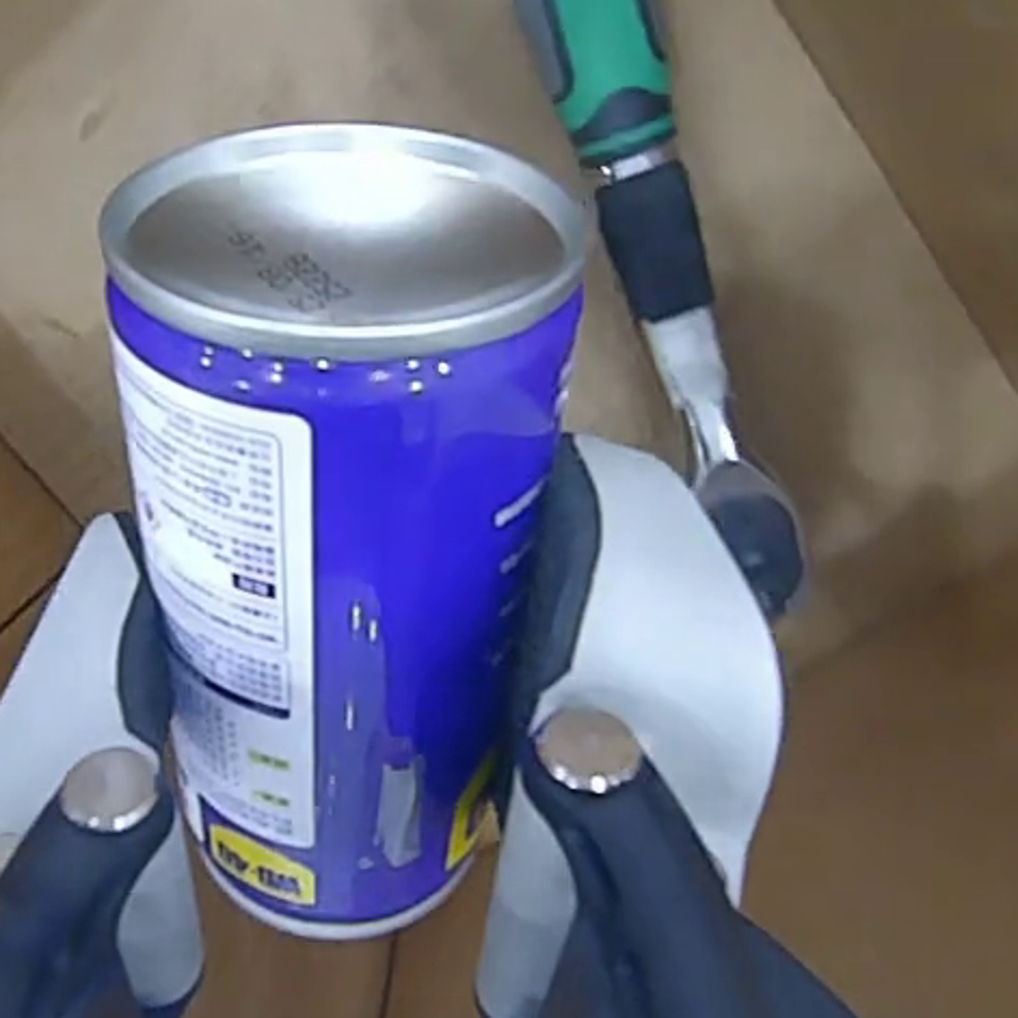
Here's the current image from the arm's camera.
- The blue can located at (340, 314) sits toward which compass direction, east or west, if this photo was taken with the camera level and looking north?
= west
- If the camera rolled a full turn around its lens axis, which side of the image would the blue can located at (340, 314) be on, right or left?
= left
